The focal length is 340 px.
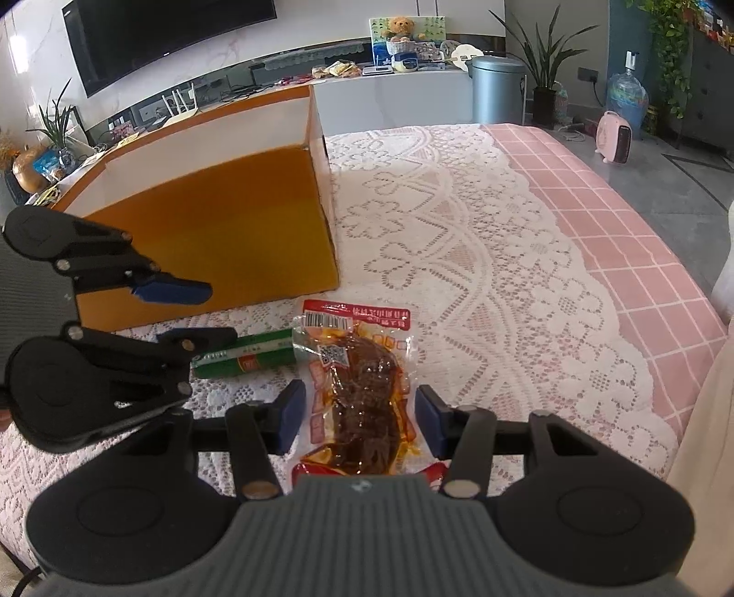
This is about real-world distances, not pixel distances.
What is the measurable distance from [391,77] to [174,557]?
169.9 cm

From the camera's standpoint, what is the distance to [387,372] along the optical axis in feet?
0.470

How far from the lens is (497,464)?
156 mm

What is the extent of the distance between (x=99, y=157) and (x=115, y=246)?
201.2cm

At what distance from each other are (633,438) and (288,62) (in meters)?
1.993

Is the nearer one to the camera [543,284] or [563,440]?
[563,440]

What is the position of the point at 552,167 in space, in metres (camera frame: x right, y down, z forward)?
(0.242, -0.181, 0.365)

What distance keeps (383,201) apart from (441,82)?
1.418 metres

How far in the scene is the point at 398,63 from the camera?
1.331 m

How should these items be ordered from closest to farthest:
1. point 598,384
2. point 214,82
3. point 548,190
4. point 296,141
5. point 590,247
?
point 598,384
point 590,247
point 548,190
point 296,141
point 214,82

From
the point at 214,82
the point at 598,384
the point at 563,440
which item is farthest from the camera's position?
the point at 214,82

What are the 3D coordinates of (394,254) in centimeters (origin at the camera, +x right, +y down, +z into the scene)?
(2.6, -4.5, 28.0)

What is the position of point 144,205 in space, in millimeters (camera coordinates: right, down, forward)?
(-140, -66, 180)

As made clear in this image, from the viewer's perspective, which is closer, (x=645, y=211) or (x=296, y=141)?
(x=296, y=141)

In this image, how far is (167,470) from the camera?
0.057m

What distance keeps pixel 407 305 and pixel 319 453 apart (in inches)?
5.63

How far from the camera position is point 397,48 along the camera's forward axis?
4.282 feet

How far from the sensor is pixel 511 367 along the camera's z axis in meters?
0.197

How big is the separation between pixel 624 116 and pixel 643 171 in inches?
22.39

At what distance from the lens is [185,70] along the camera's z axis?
133.1 centimetres

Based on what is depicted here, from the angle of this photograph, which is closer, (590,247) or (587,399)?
(587,399)

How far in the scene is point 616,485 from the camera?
0.048m

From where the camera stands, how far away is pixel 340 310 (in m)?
0.173
